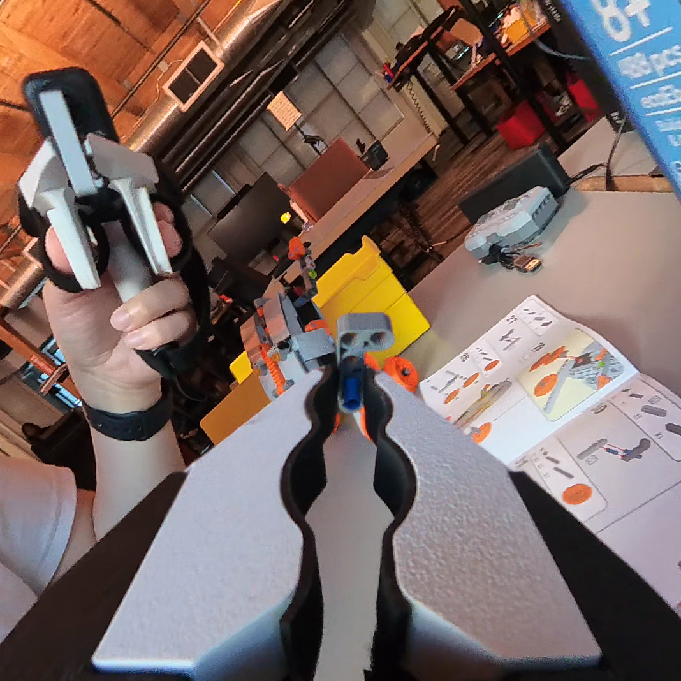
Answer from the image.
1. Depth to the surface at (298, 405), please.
It's roughly 11.3 centimetres from the lens.
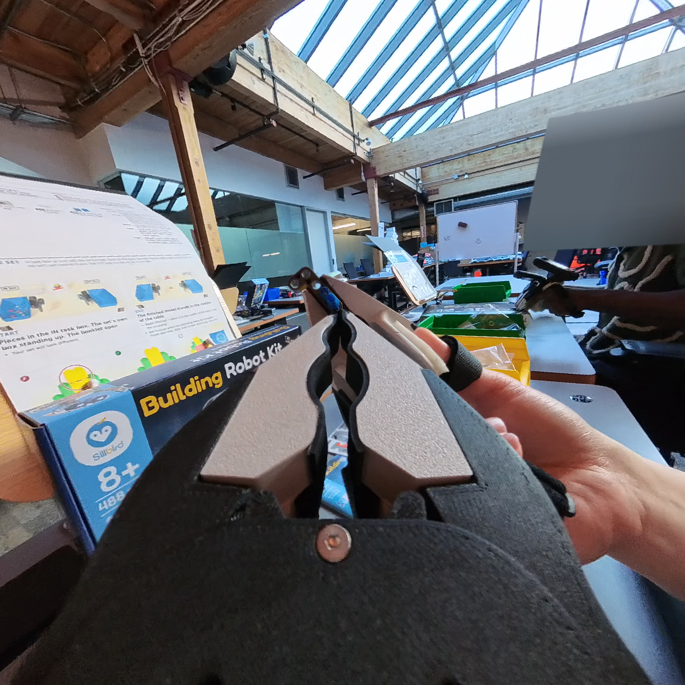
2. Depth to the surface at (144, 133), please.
It's roughly 363.1 centimetres from the lens.
